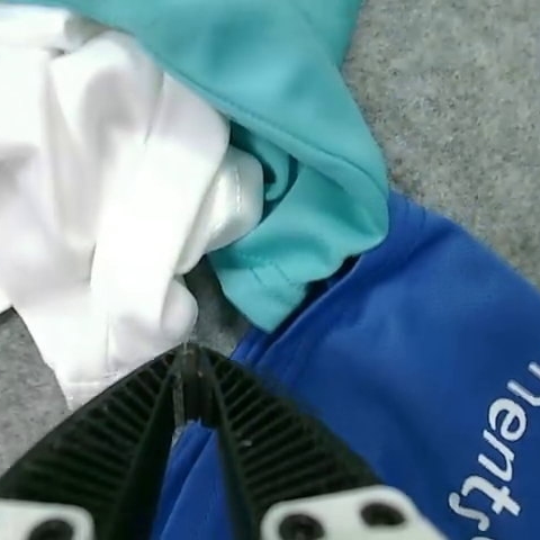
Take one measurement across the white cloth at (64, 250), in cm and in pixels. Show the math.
Physical size ~ 9.4 cm
Edge pixels: (64, 54), (64, 393)
Size in pixels = 393 - 54 = 339 px
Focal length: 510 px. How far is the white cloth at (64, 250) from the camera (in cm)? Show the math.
Distance from the camera = focal length * physical size / size in pixels = 510 * 9.4 / 339 = 14.1 cm
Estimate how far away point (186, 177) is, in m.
0.134
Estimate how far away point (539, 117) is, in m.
0.170
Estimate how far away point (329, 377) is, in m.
0.156
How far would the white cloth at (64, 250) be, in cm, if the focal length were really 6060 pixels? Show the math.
Distance from the camera = focal length * physical size / size in pixels = 6060 * 9.4 / 339 = 168.0 cm
